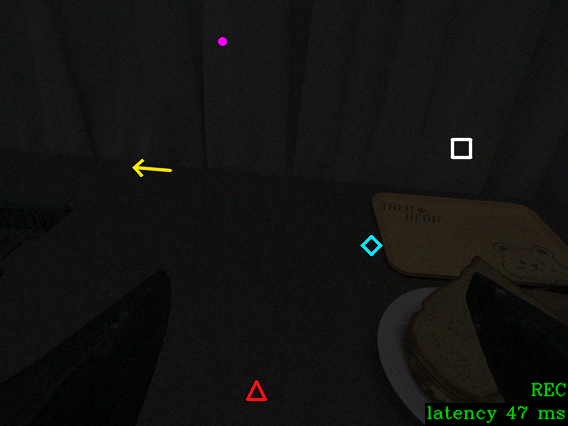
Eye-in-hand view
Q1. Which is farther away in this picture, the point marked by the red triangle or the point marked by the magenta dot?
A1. point marked by the magenta dot

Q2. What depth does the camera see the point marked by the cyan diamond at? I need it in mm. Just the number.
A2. 573

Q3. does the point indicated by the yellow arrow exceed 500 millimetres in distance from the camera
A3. yep

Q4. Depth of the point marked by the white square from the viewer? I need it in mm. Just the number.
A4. 678

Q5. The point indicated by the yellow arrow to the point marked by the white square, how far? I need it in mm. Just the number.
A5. 668

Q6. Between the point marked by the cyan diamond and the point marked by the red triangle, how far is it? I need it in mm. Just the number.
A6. 306

